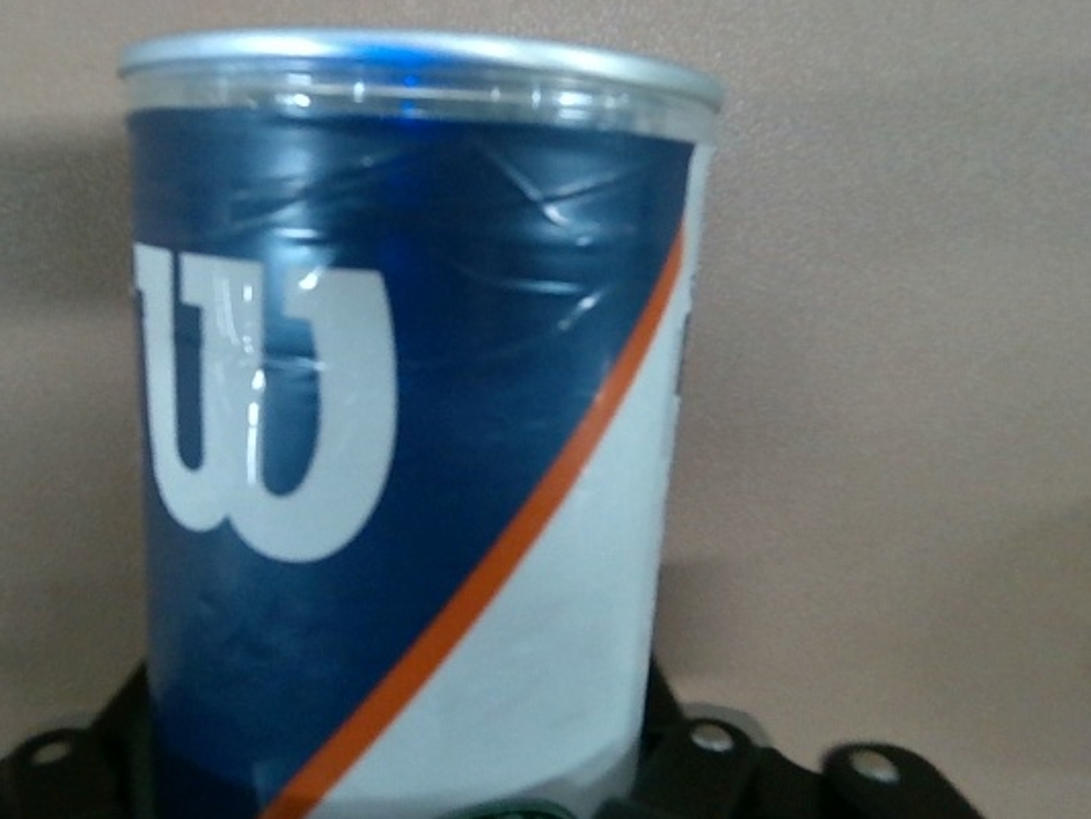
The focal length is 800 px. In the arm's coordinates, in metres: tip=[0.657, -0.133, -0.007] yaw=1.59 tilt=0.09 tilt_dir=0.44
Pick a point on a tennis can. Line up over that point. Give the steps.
Tennis can: at (418, 240)
Where the gripper would land: (404, 643)
Error right in the image ≈ 0.005 m
Error up in the image ≈ 0.087 m
Image right, in the arm's axes = (cos(yaw), sin(yaw)) = (cos(1.59), sin(1.59)) = (-0.019, 1.000)
Image up, in the arm's axes = (-sin(yaw), cos(yaw)) = (-1.000, -0.019)
Move = error right * image right + error up * image up = 0.005 * (-0.019, 1.000) + 0.087 * (-1.000, -0.019) = (-0.087, 0.003) m
Target = tip + move = (0.657, -0.133) + (-0.087, 0.003) = (0.570, -0.130) m
Distance to move = sqrt((-0.087)^2 + 0.003^2) = 0.087 m
Lined up already (within 0.02 m)? 0.087 >= 0.02, so no
